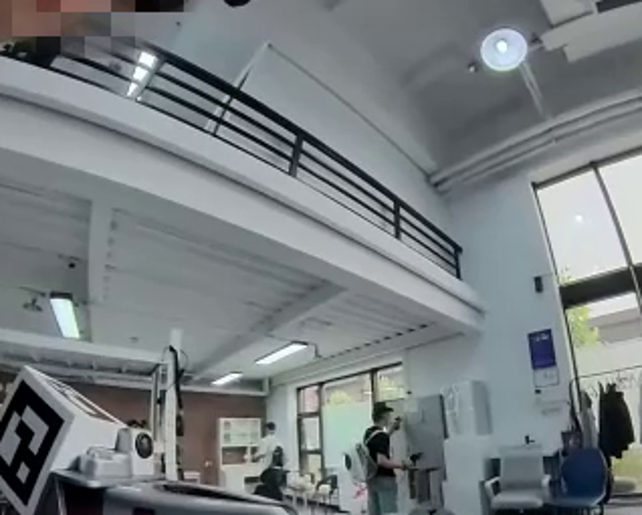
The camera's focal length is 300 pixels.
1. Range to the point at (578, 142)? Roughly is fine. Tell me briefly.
It's 3.4m away.
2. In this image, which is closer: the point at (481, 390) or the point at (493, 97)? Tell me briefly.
Pretty sure it's the point at (481, 390).
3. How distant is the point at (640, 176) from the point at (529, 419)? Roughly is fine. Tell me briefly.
Around 3.7m.
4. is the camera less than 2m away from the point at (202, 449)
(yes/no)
No
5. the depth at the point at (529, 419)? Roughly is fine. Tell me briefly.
It's roughly 2.5m from the lens.
